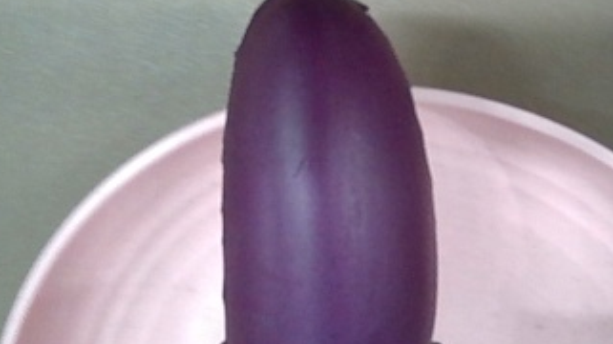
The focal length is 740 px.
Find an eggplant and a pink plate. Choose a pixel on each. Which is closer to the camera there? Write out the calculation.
Eggplant: at (327, 182), depth ≈ 11.0 cm
Pink plate: at (600, 322), depth ≈ 17.9 cm
Compare the depths: 11.0 < 17.9
Closer: eggplant
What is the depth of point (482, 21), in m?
0.181
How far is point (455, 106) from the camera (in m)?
0.158
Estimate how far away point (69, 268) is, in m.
0.181
